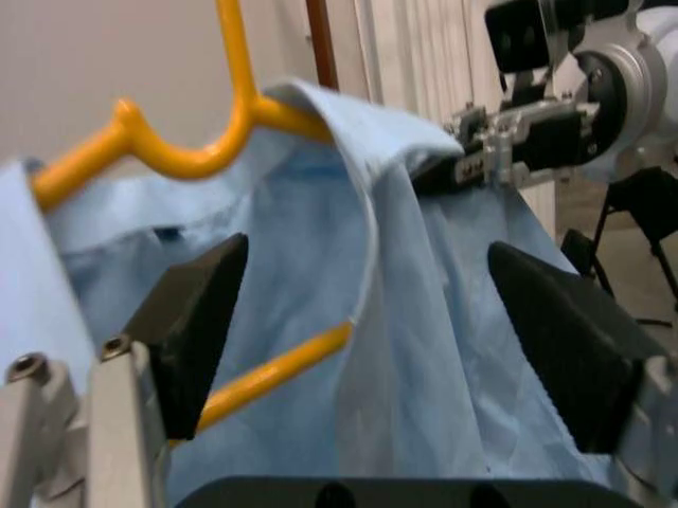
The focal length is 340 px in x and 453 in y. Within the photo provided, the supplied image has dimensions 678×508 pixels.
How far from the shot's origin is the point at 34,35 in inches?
19.29

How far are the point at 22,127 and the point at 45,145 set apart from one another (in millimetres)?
27

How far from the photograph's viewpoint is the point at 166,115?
63.2 cm

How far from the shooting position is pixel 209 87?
0.70 meters

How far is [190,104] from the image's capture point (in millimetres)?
670

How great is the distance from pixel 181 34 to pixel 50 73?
0.24m

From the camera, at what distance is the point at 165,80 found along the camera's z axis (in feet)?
2.08

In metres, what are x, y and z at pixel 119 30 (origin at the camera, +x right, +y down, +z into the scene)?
(-0.368, -0.288, 0.578)

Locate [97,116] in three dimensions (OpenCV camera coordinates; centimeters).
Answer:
(-38.1, -16.7, 54.5)

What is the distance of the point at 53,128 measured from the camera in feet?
1.64

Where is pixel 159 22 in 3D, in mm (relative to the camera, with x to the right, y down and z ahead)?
(-327, -324, 631)

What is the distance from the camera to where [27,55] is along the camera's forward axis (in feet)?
1.58

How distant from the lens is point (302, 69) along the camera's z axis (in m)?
0.94

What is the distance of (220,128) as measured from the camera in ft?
2.38
